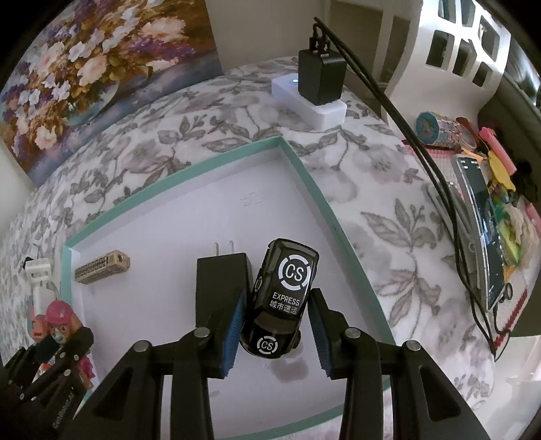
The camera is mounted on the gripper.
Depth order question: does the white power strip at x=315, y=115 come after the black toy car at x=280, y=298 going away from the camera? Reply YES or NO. YES.
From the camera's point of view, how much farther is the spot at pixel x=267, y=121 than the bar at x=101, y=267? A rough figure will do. 3 inches.
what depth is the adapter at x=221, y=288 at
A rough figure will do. 5 inches.
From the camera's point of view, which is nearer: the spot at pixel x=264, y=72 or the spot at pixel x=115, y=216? The spot at pixel x=115, y=216.
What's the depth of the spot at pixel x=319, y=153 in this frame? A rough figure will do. 8 inches.
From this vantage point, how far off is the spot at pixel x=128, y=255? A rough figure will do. 7 inches.
